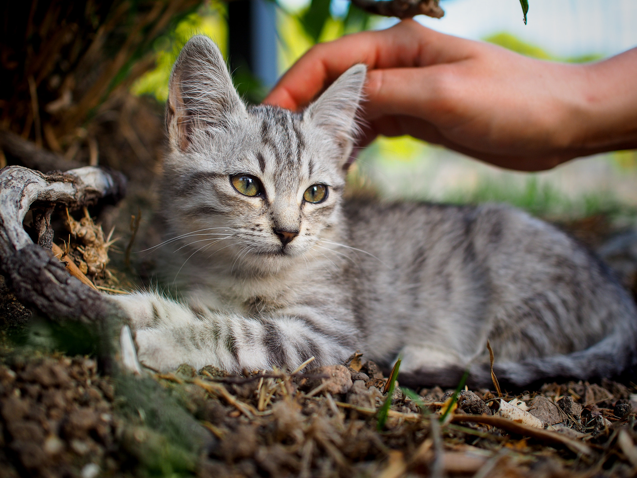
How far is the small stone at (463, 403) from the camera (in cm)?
28.3
